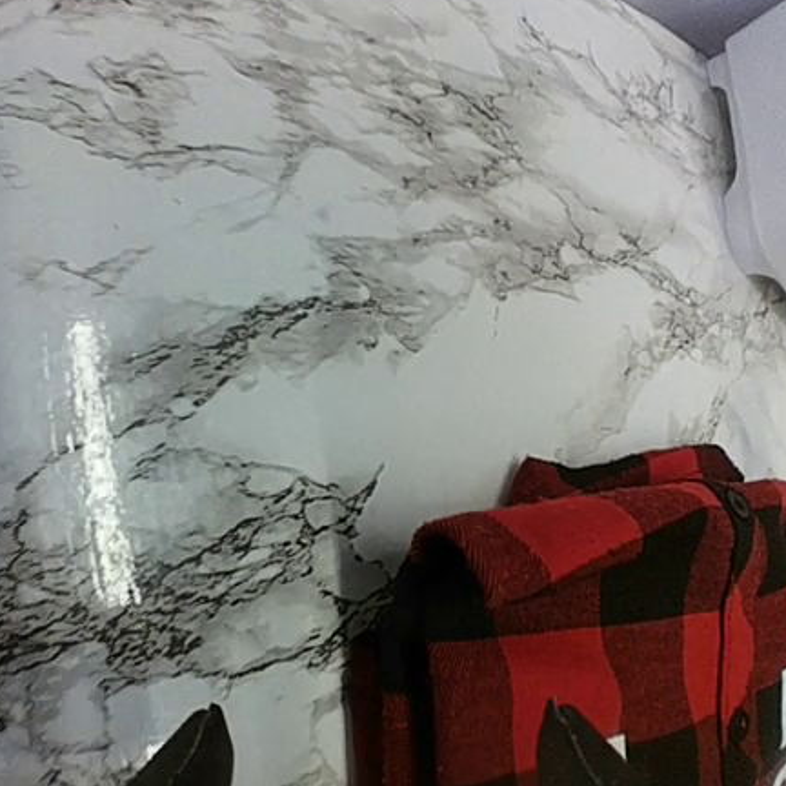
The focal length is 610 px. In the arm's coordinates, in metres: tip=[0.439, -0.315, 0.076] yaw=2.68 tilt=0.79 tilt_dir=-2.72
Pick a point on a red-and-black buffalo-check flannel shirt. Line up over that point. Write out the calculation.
Red-and-black buffalo-check flannel shirt: pixel (635, 592)
Spot straight below the gripper: (245, 660)
Error right in the image ≈ 0.106 m
Error up in the image ≈ 0.012 m
Image right, in the arm's axes = (cos(yaw), sin(yaw)) = (cos(2.68), sin(2.68)) = (-0.895, 0.445)
Image up, in the arm's axes = (-sin(yaw), cos(yaw)) = (-0.445, -0.895)
Move = error right · image right + error up · image up = 0.106 · (-0.895, 0.445) + 0.012 · (-0.445, -0.895) = (-0.100, 0.036) m
Goal = tip + move = (0.439, -0.315) + (-0.100, 0.036) = (0.339, -0.279) m
Distance to move = √((-0.100)² + 0.036²) = 0.106 m
Lined up already (within 0.02 m)? 0.106 ≥ 0.02, so no
